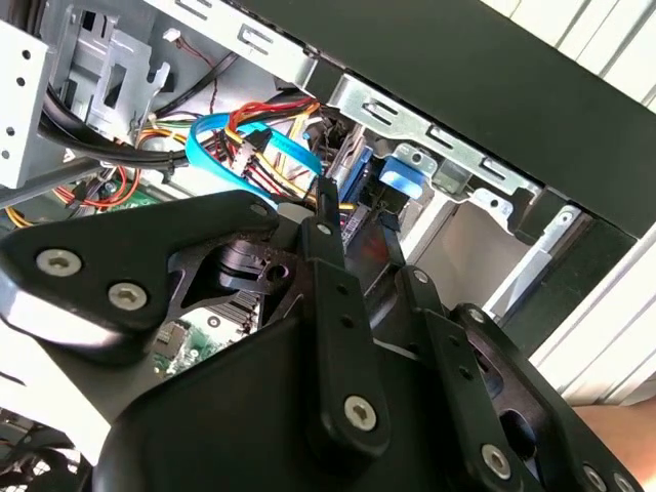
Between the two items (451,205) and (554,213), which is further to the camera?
(451,205)

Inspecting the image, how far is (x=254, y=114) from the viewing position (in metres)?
0.18

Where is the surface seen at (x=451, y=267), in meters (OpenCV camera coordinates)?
(0.084, 0.016, 0.272)

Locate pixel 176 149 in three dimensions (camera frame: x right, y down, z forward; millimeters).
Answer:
(-102, -64, 276)

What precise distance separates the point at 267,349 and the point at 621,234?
141 mm

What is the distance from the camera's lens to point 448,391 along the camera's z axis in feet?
0.26

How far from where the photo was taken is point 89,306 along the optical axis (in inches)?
2.44

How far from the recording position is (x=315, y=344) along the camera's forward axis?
0.247 feet

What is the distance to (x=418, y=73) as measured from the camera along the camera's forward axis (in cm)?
13.2

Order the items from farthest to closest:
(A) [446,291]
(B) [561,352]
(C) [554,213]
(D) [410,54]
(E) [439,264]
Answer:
1. (B) [561,352]
2. (E) [439,264]
3. (A) [446,291]
4. (C) [554,213]
5. (D) [410,54]

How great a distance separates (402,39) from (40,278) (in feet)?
0.39

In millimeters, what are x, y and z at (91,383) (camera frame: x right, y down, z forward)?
(-37, 22, 62)

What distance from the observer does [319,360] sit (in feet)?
0.23

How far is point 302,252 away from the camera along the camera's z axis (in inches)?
4.21

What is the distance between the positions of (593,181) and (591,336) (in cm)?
30.1

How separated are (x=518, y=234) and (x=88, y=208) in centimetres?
32.0

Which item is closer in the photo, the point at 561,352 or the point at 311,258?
the point at 311,258

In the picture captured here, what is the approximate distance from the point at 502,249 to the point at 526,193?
4.9 cm

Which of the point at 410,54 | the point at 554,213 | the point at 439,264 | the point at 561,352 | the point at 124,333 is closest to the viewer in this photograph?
the point at 124,333

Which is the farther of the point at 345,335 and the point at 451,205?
the point at 451,205

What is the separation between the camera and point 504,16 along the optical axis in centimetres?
12.4

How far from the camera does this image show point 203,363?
0.222ft

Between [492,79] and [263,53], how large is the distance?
0.08 meters
